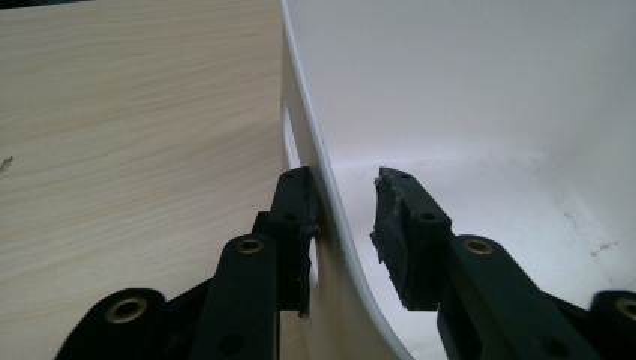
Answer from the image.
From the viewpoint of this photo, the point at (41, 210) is 216 mm away.
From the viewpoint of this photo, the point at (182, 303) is 65 mm away.
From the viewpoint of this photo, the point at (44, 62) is 298 mm away.
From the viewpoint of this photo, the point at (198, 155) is 256 mm away.
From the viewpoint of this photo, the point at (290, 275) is 77 mm away.
